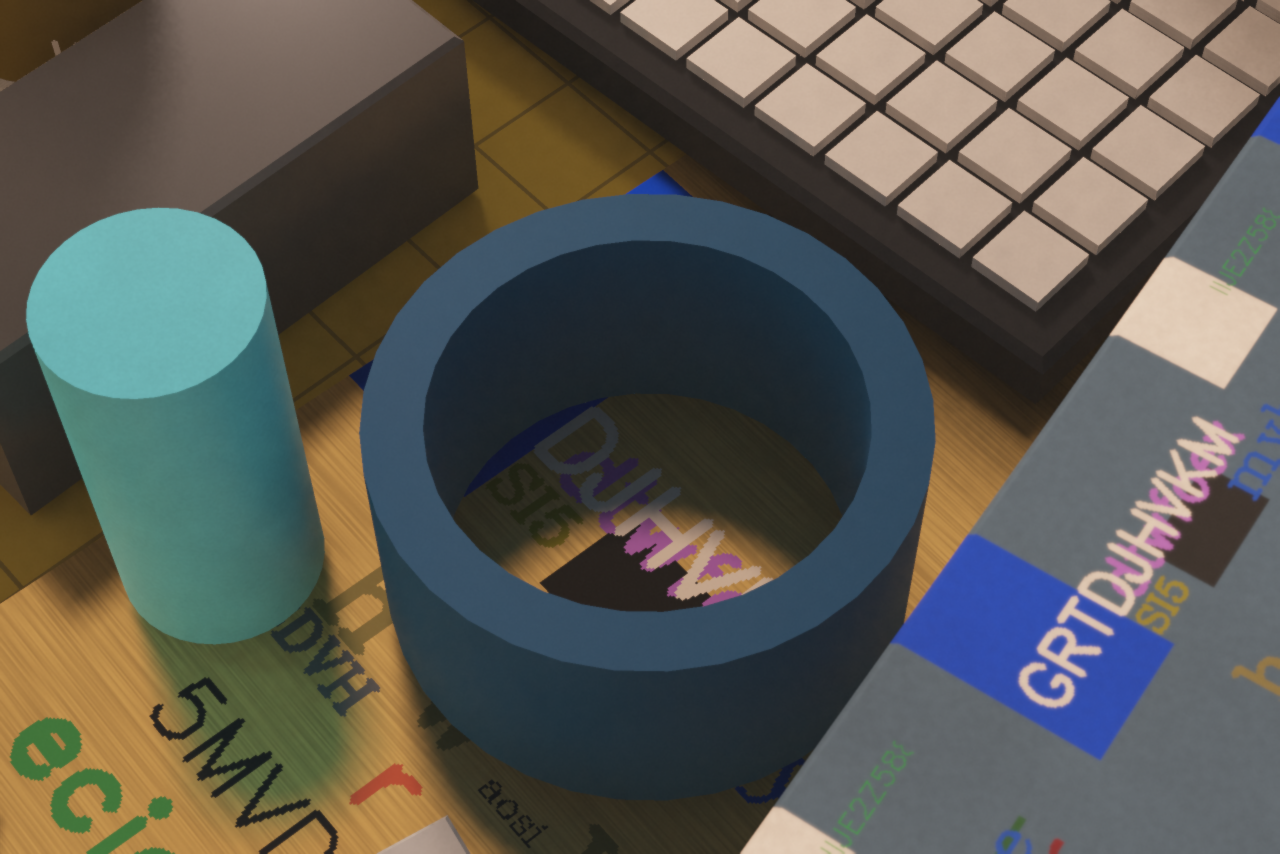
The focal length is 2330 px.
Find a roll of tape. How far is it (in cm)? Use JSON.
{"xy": [646, 332], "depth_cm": 43.9}
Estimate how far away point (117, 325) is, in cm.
36.7
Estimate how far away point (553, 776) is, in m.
0.406
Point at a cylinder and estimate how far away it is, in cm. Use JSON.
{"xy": [181, 420], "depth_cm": 36.6}
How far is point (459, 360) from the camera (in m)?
0.412
